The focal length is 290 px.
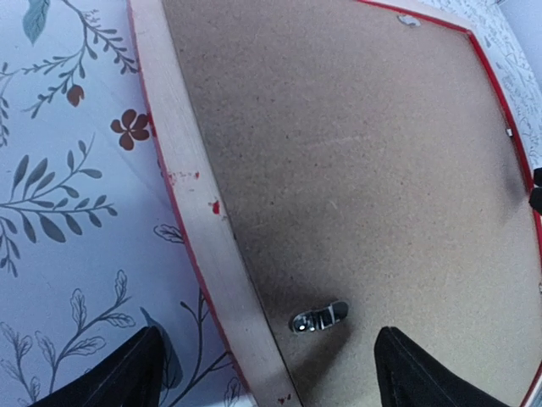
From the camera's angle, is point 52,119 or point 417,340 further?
point 417,340

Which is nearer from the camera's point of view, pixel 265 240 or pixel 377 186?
pixel 265 240

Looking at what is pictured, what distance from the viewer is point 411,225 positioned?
13.2 cm

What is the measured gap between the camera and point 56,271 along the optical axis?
86 mm

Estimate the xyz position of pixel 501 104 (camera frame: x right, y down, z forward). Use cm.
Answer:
(24.3, -9.9, 22.2)

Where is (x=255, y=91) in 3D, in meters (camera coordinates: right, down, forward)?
(-0.005, -0.044, 0.113)

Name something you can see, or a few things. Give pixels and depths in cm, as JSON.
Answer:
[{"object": "clip", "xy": [319, 316], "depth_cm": 10.7}]

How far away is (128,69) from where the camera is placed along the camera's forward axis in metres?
0.11

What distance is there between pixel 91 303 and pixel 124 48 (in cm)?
11.0

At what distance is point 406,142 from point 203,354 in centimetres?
14.0

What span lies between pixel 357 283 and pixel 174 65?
0.376ft

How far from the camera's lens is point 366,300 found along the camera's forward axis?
0.384 feet

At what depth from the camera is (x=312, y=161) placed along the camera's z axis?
0.384 ft

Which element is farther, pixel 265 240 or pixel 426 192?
pixel 426 192

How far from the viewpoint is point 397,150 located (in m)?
0.14

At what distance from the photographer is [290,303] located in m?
0.11

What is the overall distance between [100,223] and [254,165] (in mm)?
63

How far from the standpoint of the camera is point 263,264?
0.10 m
